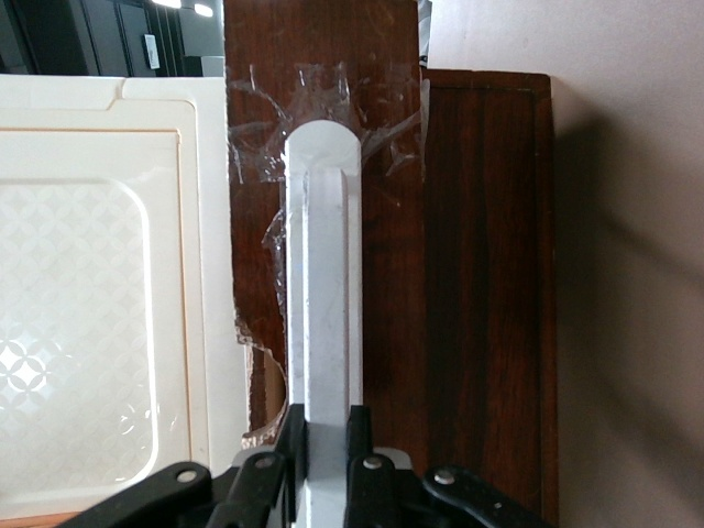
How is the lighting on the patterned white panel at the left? It is bright there, with a shiny glare spot on the patterned surface.
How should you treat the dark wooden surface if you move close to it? Gently, to avoid scratching it.
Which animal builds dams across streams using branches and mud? The beaver
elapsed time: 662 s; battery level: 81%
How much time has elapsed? The elapsed time is 662 seconds.
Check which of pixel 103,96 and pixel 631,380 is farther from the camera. Pixel 103,96
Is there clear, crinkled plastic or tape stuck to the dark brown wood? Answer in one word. Yes
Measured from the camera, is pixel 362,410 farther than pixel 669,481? No
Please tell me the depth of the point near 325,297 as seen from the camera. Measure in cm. About 14.1 cm
